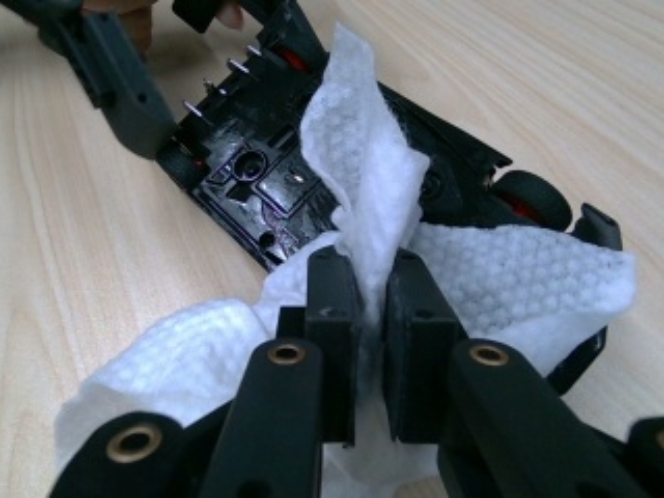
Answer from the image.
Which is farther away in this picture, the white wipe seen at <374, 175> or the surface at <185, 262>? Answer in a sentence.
In this photo, of the white wipe seen at <374, 175> and the surface at <185, 262>, the more distant one is the surface at <185, 262>.
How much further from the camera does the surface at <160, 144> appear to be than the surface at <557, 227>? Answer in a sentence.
Along the optical axis, the surface at <160, 144> is offset behind the surface at <557, 227> by 42 millimetres.
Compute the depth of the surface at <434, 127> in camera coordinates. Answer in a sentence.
The picture puts the surface at <434, 127> at a depth of 109 millimetres.
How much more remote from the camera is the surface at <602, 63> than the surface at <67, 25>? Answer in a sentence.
Subtracting the depth of the surface at <67, 25> from that of the surface at <602, 63> gives 70 millimetres.
